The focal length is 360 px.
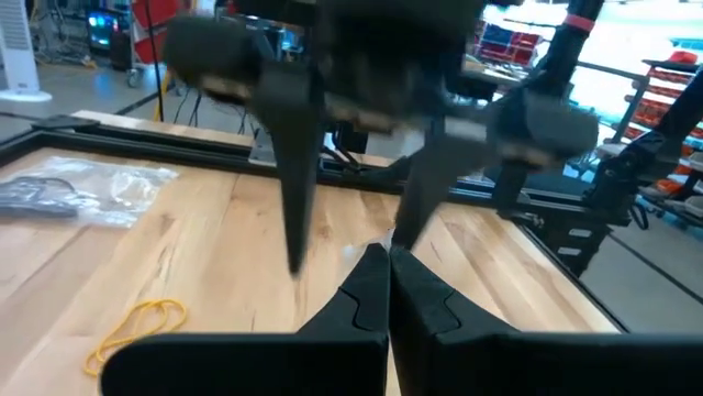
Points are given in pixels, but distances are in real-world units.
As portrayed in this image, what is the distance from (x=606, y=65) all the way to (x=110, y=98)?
13.756ft

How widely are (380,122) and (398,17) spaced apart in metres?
0.050

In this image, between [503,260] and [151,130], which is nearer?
[503,260]

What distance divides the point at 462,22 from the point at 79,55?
517.2cm

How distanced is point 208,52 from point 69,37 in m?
5.236

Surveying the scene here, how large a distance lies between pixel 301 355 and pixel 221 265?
13.90 inches

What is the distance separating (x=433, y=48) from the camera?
5.78 inches

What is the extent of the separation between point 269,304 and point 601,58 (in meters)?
3.586

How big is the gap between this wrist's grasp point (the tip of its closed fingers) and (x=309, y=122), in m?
0.070

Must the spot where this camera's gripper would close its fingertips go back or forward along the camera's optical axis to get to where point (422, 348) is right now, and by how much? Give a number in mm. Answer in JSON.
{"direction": "back", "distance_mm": 43}

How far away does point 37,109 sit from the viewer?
2.539m

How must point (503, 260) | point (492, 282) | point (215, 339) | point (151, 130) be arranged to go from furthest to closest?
point (151, 130) > point (503, 260) > point (492, 282) > point (215, 339)

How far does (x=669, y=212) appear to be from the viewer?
3057mm

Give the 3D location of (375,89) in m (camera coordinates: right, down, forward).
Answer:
(0.009, -0.049, 0.154)

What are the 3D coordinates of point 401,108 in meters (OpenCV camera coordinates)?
(0.021, -0.042, 0.158)

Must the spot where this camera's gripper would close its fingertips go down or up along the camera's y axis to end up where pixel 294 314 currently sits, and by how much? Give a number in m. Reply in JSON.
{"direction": "down", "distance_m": 0.082}

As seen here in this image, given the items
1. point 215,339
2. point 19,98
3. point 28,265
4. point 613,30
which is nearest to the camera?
point 215,339

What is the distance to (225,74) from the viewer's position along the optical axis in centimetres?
14.4

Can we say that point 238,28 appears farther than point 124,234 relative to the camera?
No

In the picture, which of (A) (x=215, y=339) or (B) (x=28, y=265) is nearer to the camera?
(A) (x=215, y=339)

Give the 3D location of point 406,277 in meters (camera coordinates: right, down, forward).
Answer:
(0.012, 0.017, 0.080)

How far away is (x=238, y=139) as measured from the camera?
0.665m

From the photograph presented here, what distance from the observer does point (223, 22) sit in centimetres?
14.4

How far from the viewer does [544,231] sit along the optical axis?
0.678 metres

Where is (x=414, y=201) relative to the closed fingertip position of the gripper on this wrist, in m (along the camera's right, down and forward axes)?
(0.017, -0.019, 0.049)

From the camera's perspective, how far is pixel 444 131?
0.508ft

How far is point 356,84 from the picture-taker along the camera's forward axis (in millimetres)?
154
